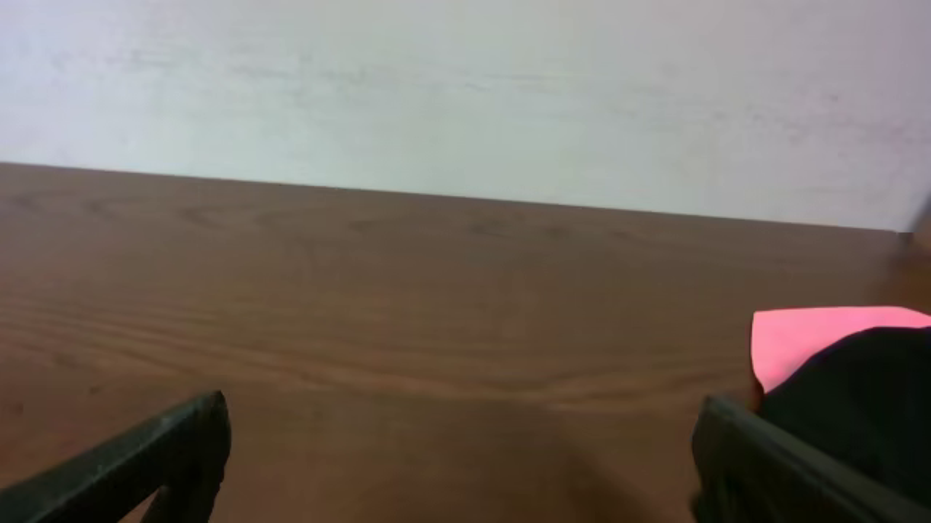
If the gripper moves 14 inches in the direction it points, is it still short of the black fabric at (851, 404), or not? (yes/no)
no

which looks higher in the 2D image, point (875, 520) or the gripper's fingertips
the gripper's fingertips

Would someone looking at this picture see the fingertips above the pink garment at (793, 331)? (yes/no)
no

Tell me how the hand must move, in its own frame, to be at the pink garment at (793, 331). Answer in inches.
11.2 inches to the right / 6.1 inches down / 10.7 inches forward

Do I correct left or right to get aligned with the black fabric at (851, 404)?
right

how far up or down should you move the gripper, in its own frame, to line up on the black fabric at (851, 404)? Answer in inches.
5.6 inches down

